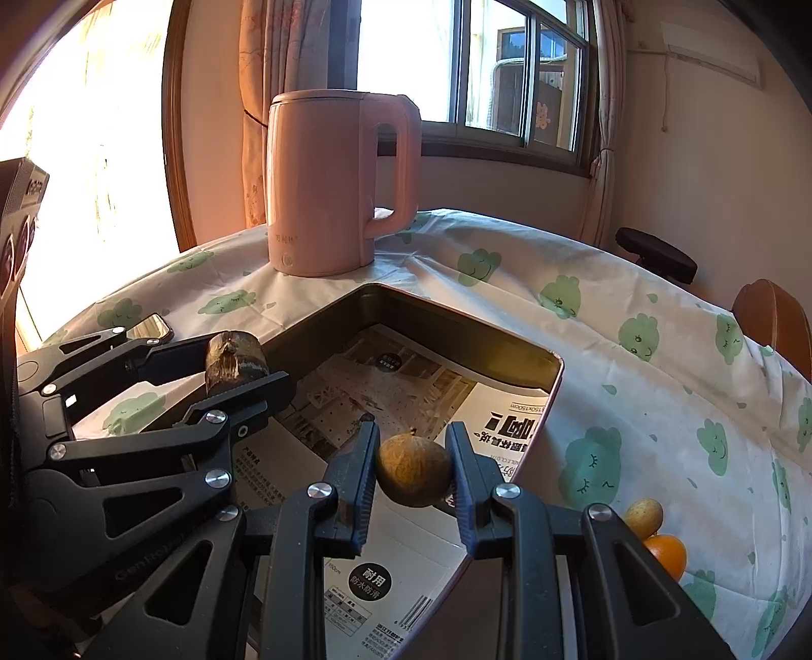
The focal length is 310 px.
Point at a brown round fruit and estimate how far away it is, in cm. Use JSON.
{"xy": [412, 468], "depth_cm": 9.1}
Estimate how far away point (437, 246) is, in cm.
35.0
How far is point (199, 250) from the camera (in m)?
0.340
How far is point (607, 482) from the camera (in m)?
0.148
